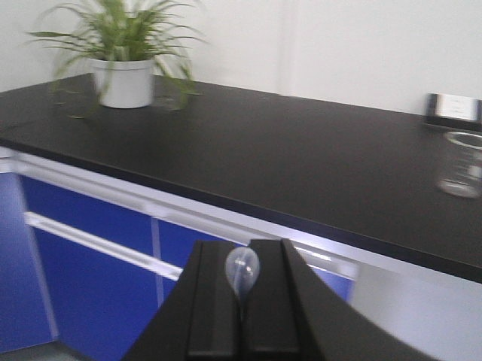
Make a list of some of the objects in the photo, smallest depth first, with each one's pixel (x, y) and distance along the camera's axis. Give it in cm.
1. clear glass jar: [460, 174], 62.8 cm
2. potted green plant: [123, 44], 94.0 cm

